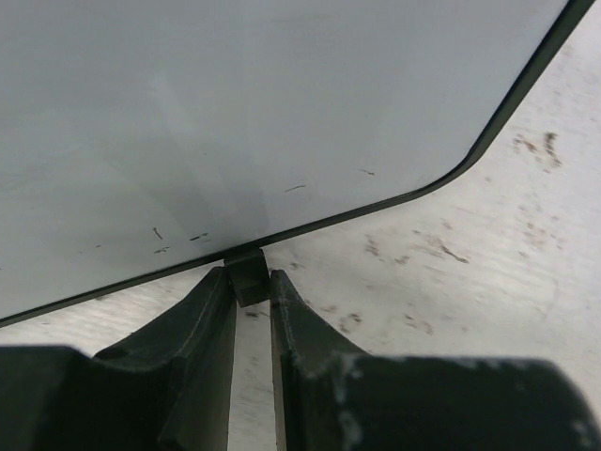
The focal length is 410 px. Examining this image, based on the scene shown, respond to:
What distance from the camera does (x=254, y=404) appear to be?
0.16 meters

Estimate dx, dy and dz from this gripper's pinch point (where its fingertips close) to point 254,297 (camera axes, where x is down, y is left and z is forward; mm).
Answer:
(8, -1, 3)

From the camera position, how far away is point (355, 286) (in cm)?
16.4

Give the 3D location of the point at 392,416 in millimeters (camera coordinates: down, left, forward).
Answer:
(15, -7, 32)

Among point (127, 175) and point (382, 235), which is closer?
point (127, 175)

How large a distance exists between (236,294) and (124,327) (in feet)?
0.16

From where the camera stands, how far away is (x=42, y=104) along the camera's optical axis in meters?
0.08

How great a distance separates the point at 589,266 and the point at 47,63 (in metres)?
0.20

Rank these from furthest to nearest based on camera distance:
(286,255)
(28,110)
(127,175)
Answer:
(286,255) → (127,175) → (28,110)

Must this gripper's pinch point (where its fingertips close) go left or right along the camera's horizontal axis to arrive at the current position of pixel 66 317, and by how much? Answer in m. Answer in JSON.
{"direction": "left", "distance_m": 0.073}

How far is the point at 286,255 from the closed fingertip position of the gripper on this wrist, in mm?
19

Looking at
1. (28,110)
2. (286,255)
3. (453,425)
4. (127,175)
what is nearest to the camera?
(453,425)

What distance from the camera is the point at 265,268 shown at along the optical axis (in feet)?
0.49

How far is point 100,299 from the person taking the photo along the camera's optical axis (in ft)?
0.50

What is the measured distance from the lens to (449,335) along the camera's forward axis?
16.9cm

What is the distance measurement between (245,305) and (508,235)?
0.362 ft

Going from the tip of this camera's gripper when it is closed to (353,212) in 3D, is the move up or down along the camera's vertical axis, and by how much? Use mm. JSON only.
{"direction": "up", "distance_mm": 24}

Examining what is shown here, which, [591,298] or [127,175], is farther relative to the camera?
[591,298]

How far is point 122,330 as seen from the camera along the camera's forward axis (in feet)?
0.50

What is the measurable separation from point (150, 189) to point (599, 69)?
0.19 m

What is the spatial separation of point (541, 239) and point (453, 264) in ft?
0.13

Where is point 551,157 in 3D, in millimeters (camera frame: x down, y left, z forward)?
(-28, -103, 175)

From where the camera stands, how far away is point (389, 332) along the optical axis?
0.17m

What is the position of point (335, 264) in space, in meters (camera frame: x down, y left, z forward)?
(0.015, -0.014, 0.163)

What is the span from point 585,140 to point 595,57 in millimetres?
34

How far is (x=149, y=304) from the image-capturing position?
0.506 ft

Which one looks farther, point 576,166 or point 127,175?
point 576,166
